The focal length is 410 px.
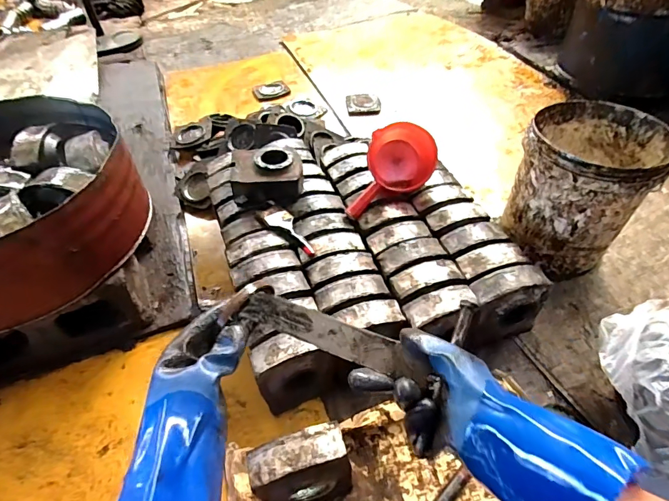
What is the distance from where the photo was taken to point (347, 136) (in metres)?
1.438

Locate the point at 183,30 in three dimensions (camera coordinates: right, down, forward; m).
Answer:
(-0.822, -1.199, 2.208)

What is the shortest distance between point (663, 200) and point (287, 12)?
81.45 inches

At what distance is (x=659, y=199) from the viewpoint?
109.4 centimetres

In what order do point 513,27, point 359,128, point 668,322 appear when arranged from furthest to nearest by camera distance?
point 513,27 > point 359,128 > point 668,322

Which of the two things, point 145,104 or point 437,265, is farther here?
point 145,104

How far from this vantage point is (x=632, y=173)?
773 millimetres

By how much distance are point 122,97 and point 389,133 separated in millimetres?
1208

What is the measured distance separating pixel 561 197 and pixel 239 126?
3.105ft

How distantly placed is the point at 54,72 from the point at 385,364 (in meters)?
1.971

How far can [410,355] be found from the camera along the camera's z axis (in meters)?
0.401

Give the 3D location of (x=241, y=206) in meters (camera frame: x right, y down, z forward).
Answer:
(-0.232, -0.109, 1.007)

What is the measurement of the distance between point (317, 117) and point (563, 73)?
0.957m

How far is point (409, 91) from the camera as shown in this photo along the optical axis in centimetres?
166.8

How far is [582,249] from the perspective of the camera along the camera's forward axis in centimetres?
92.7

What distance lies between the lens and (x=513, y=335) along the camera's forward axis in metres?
0.917

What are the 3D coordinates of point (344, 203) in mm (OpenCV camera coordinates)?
(25, -120, 1032)

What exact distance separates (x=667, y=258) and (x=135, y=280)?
128.3cm

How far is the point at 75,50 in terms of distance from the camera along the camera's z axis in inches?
68.35

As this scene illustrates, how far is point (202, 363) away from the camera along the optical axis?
380 millimetres

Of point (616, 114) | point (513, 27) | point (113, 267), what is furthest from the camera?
point (513, 27)

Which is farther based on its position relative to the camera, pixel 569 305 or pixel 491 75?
pixel 491 75

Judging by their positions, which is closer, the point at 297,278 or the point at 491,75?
the point at 297,278
